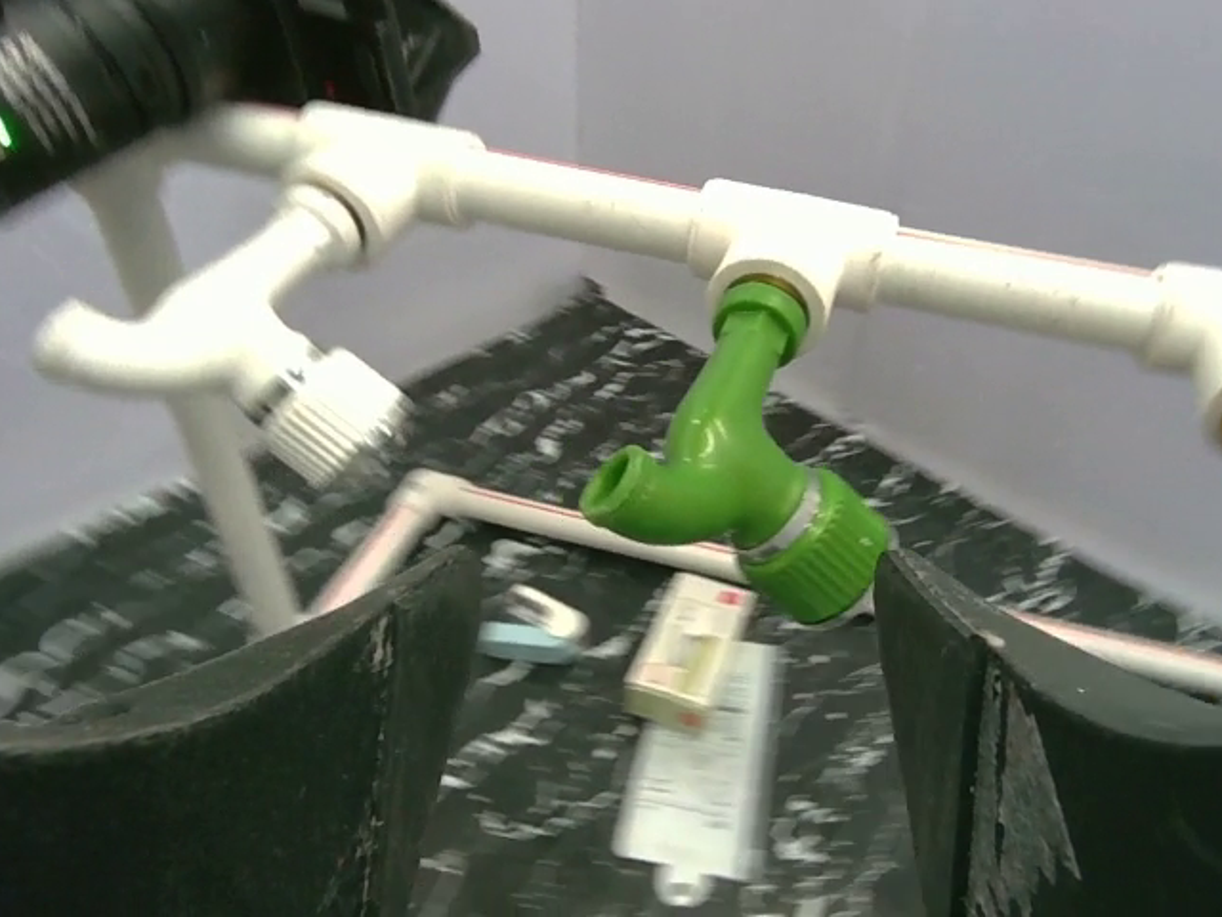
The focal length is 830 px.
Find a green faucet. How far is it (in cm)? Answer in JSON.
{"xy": [730, 491], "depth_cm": 19.9}
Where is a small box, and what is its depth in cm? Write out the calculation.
Position in the image: (701, 619)
Edges: (658, 722), (714, 580)
Apparent size = sqrt((714 - 658)^2 + (722 - 580)^2) = 153 px
Physical size ≈ 11.1 cm
Distance from the camera = focal length * physical size / apparent size = 830 * 11.1 / 153 = 60.2 cm
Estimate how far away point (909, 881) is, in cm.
49.7
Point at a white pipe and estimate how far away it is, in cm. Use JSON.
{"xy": [207, 438], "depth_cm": 41.8}
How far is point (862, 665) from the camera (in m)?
0.616
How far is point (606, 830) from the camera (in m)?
0.503
